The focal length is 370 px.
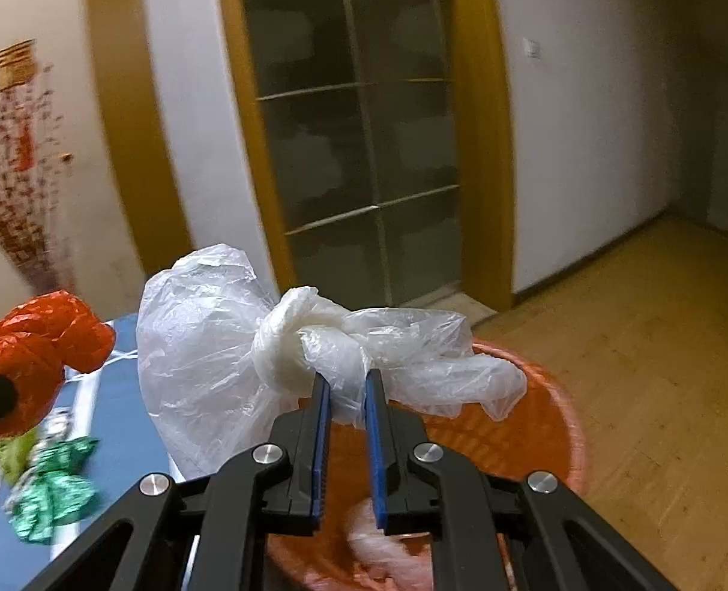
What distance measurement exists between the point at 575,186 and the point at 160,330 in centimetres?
205.6

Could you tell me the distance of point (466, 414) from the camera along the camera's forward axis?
1.333 ft

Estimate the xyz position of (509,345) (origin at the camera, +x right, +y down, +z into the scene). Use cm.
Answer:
(62.3, 21.6, 149.6)

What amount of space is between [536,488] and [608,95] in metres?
2.432

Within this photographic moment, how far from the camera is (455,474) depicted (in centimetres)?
7.1

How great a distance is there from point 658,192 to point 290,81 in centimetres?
305.5

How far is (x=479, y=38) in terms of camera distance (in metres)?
1.162

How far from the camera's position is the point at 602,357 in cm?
131.2

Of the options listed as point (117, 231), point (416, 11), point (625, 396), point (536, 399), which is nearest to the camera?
point (536, 399)

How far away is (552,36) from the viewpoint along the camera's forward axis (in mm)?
1264

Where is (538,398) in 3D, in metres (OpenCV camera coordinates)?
(0.159, 0.094, 0.303)

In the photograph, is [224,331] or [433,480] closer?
[433,480]

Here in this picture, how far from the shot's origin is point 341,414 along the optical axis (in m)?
0.120

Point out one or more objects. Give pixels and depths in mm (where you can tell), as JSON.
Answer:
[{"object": "red bag", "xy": [26, 350]}, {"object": "orange basket", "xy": [542, 427], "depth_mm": 294}, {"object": "clear white plastic bag", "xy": [206, 344]}]

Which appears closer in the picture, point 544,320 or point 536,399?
point 536,399

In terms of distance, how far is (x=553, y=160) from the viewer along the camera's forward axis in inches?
60.34

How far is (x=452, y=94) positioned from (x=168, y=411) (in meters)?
1.677

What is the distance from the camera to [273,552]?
7.84 inches
